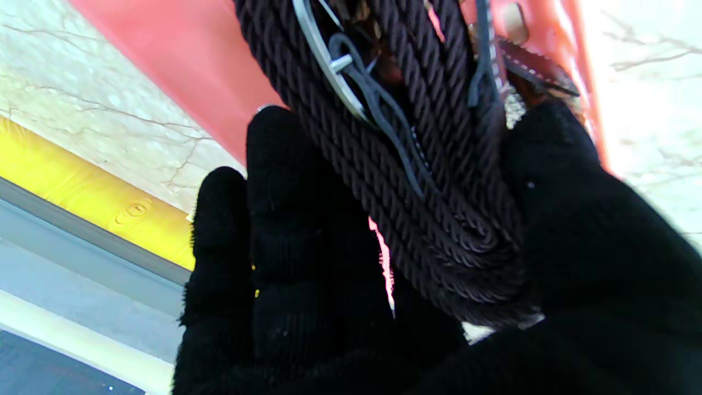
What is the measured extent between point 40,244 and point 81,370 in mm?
130

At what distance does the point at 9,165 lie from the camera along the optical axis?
31.2cm

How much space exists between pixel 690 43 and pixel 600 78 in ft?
0.10

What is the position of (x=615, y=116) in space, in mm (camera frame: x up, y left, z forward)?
(39, -128, 143)

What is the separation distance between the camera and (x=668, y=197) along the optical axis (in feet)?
0.55

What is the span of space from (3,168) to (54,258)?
0.387ft

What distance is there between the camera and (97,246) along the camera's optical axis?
314 mm

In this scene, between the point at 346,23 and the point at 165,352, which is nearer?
the point at 346,23

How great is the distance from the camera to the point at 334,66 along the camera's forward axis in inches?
2.86

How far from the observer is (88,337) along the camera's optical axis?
0.27m

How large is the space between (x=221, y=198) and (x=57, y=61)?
0.876 ft

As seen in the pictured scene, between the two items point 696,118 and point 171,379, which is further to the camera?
point 171,379

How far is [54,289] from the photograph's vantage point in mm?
278

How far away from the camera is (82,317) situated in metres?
0.28

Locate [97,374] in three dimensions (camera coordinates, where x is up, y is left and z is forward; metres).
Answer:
(-0.157, 0.224, 0.261)

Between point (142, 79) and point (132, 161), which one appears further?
point (132, 161)

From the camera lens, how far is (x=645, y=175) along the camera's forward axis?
160 millimetres

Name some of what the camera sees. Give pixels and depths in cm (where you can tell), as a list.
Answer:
- metal buckle (329, 72)
- coiled dark braided belt (428, 180): 8.4 cm
- pink box wall (180, 61)
